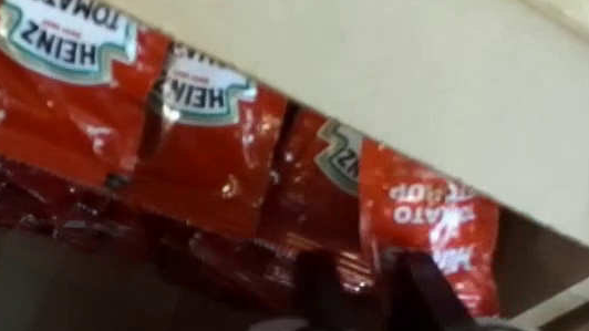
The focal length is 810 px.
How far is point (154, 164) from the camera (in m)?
0.155
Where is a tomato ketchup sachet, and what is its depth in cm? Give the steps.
Position in the image: (218, 114)
Endpoints: (147, 122), (271, 160)
Span in the image = sqrt((271 - 147)^2 + (160 - 122)^2) = 130 px
Physical span: about 2.5 cm
Distance from the camera = focal length * physical span / span in the image = 810 * 2.5 / 130 = 15.6 cm
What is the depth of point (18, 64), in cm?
13.2
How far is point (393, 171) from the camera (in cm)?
16.3
